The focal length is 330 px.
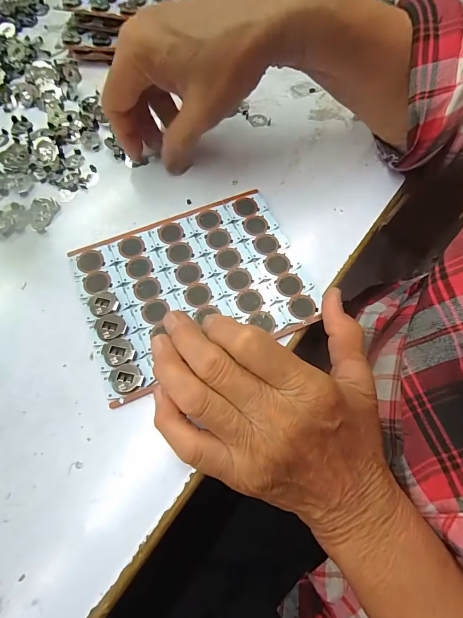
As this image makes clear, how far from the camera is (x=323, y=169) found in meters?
0.28

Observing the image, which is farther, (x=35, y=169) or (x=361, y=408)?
(x=35, y=169)

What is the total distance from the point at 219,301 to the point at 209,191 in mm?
98

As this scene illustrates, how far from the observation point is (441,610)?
171 millimetres

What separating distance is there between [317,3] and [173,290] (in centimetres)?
18.4

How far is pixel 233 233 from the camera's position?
24.6cm

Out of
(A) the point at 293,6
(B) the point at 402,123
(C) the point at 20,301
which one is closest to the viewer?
(A) the point at 293,6

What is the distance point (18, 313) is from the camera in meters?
0.22

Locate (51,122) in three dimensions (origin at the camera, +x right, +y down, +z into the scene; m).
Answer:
(-0.162, -0.168, 0.301)

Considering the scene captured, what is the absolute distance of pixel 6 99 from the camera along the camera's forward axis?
0.31m

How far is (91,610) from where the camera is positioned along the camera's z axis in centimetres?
15.9

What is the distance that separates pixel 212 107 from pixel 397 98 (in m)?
0.13

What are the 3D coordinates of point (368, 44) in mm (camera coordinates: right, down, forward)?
(84, -162, 204)

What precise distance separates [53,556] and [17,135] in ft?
1.05

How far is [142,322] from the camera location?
21.9cm

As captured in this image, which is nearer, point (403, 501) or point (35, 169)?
point (403, 501)

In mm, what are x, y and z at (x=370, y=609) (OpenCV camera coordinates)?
(75, 161, 179)

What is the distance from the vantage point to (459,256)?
0.638 feet

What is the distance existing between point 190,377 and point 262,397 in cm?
4.0

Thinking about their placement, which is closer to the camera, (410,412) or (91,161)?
(410,412)

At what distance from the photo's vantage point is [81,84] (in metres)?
0.33

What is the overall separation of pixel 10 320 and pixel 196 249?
133mm

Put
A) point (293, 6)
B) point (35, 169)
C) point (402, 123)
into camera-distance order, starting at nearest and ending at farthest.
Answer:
point (293, 6)
point (402, 123)
point (35, 169)
